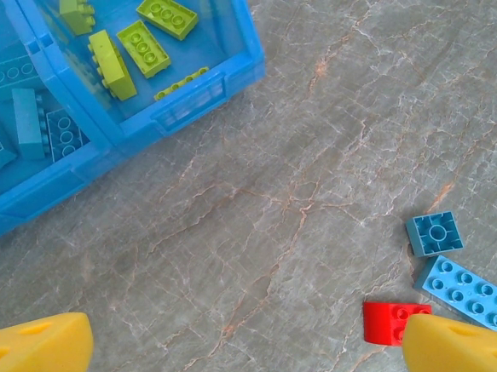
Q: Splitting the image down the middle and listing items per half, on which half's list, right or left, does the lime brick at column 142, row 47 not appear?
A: Right
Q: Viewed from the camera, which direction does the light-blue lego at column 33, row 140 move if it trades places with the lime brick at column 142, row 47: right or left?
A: Right
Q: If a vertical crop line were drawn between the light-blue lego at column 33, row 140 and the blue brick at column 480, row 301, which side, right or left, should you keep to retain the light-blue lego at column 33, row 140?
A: Left
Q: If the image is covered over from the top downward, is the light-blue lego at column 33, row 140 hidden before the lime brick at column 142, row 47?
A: No
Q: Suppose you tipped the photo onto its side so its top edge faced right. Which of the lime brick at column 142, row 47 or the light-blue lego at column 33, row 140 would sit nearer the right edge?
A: The lime brick
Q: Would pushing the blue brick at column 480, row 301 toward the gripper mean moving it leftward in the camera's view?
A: Yes
